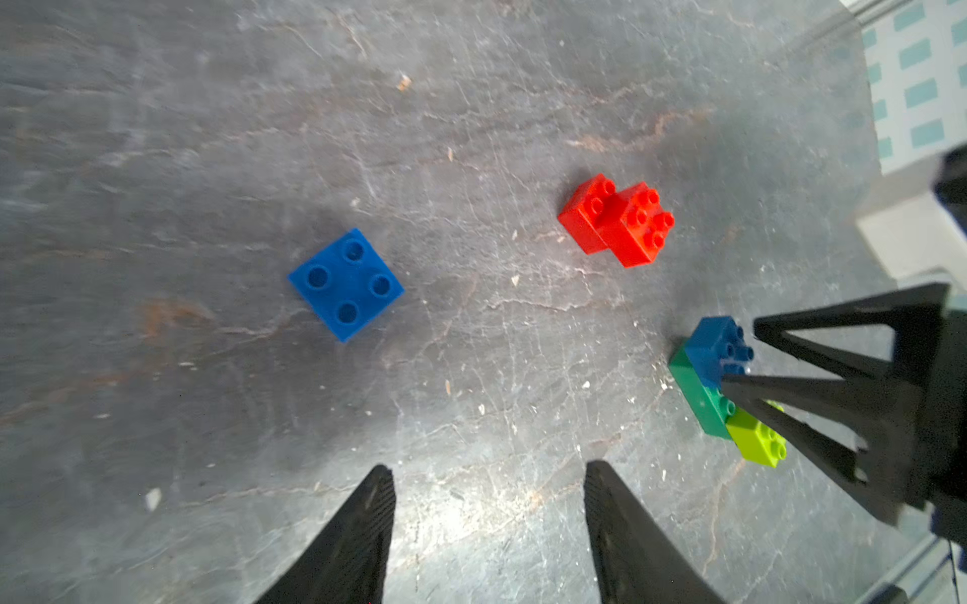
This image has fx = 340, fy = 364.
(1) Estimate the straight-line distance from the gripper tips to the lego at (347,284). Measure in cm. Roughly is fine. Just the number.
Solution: 9
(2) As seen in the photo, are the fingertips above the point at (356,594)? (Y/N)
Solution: Y
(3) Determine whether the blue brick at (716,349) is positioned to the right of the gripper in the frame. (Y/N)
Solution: Y
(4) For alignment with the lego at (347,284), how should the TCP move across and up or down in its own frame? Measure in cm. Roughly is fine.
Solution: left 5, up 3
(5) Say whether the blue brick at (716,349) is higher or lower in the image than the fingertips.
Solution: higher
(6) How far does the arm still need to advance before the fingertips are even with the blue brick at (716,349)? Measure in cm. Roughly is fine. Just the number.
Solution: 11
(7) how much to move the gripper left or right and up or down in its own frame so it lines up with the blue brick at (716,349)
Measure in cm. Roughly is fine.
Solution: right 15, down 4
